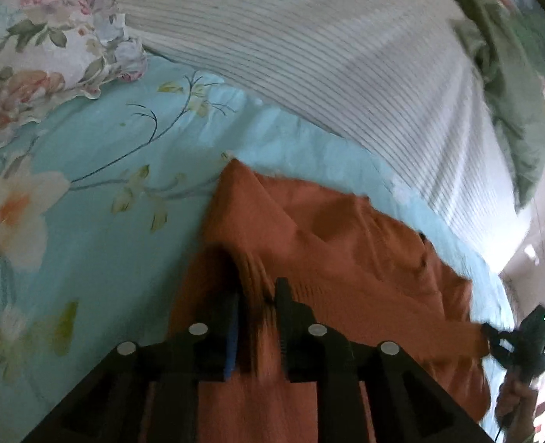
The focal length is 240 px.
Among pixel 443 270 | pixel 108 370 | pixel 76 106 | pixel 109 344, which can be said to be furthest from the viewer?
pixel 443 270

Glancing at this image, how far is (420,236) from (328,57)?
0.928ft

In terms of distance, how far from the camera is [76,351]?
0.284 feet

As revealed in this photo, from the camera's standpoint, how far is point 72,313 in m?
0.097

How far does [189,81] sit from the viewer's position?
0.256 metres

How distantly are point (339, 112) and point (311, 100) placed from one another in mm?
47

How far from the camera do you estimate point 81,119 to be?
6.35 inches

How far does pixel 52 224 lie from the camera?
0.115 metres

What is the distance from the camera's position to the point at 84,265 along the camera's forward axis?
0.383 ft

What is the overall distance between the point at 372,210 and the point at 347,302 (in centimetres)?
13.3

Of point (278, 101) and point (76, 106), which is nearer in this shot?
point (76, 106)

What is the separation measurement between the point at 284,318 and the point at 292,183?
0.511ft

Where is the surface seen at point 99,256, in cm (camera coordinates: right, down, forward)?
(-11.2, 2.3, 12.5)

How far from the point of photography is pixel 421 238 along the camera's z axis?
0.295m

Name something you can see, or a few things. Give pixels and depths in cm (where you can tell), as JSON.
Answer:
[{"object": "flowered pillow", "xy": [30, 59]}, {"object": "white striped blanket", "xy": [320, 59], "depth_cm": 27.0}, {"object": "orange garment", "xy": [340, 241], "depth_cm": 21.0}, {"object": "light blue flowered bedsheet", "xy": [88, 194], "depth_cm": 14.0}]

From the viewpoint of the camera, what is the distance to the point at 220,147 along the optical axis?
22.7cm

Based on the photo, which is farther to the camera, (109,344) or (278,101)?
(278,101)

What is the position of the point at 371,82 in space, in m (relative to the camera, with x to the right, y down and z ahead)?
(0.148, -0.201, 0.285)
